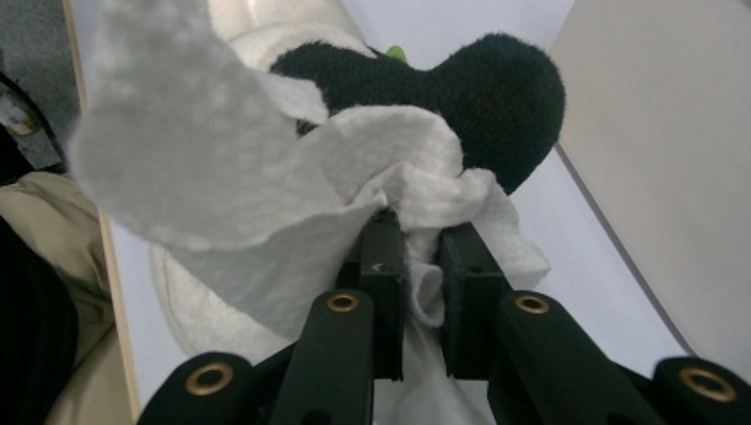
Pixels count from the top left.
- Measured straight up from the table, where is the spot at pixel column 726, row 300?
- 4.9 cm.
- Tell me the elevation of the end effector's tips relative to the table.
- 13.1 cm.
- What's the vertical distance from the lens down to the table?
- 23.4 cm.
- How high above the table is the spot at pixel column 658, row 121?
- 8.1 cm.
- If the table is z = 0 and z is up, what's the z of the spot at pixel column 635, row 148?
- 6.0 cm.
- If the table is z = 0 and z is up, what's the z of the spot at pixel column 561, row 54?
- 5.4 cm.
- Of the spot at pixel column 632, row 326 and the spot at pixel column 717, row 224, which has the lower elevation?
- The spot at pixel column 632, row 326.
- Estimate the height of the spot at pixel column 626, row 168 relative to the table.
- 4.6 cm.
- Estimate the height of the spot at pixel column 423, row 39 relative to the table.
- 0.0 cm.
